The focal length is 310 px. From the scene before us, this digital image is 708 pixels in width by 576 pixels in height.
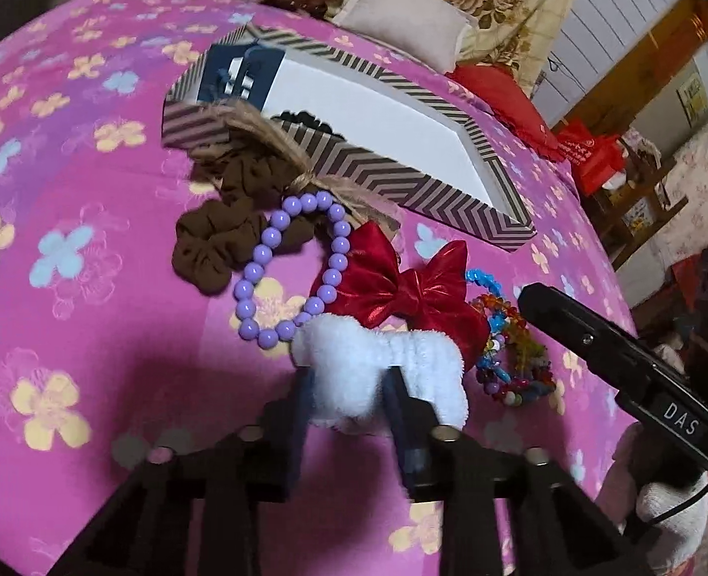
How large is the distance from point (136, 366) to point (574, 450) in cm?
33.7

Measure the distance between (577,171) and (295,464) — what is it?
55.31 inches

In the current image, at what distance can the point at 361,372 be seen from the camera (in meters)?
0.114

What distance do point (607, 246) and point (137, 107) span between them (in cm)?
156.3

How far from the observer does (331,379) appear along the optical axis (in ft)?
0.370

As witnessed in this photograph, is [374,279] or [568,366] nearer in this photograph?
[374,279]

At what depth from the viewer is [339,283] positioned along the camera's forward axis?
0.154 m

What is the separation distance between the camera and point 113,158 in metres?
0.138

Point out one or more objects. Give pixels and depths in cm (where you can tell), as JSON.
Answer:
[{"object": "red bow", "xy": [400, 286], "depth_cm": 16.2}, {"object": "jute bow", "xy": [270, 141], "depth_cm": 14.3}, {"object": "brown scrunchie", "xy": [220, 230], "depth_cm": 13.1}, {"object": "white fluffy scrunchie", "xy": [379, 366], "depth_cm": 11.8}, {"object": "purple bead bracelet", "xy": [290, 260]}, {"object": "striped box", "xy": [400, 180], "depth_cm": 20.6}]

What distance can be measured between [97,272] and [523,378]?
0.271m

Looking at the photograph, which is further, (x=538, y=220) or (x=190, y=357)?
(x=538, y=220)

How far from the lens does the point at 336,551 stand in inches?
3.92

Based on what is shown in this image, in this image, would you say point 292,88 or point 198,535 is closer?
point 198,535

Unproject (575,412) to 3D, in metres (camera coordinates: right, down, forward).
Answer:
(0.219, 0.120, 0.226)

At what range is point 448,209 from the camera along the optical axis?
9.12 inches

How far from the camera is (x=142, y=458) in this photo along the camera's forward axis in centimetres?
8.6

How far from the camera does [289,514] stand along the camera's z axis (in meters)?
0.102

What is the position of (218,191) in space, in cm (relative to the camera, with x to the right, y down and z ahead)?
(-8.0, -5.8, 16.4)
